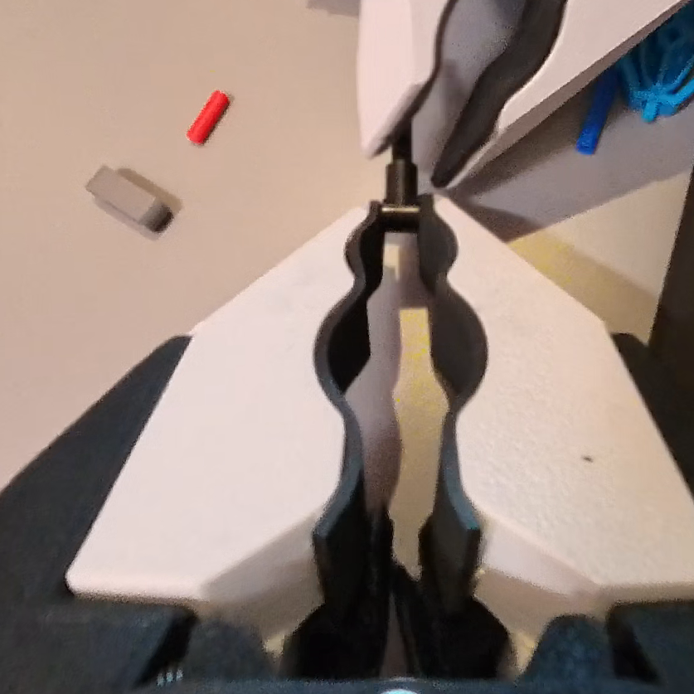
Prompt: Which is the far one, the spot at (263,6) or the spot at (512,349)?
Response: the spot at (263,6)

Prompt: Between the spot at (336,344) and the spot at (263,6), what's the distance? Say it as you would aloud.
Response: fourteen centimetres

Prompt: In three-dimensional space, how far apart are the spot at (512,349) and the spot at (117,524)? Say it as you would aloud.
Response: five centimetres

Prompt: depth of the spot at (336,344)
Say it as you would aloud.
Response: ten centimetres

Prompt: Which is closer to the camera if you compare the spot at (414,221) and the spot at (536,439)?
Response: the spot at (536,439)

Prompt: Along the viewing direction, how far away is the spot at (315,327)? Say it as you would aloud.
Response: ten centimetres

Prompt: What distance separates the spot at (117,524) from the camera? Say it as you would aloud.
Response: seven centimetres

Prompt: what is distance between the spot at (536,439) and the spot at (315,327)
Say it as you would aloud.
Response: three centimetres

